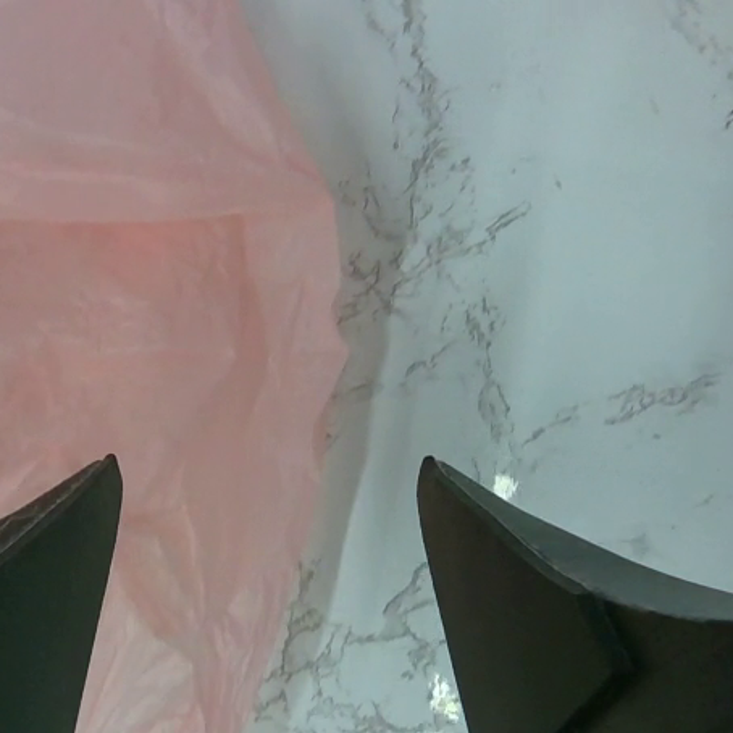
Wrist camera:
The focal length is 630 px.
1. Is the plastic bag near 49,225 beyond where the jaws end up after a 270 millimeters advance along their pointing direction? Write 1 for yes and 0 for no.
0
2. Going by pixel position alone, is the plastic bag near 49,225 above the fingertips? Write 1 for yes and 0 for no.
1
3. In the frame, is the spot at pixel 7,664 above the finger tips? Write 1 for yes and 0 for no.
0
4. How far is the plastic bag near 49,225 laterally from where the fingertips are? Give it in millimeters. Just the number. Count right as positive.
-94
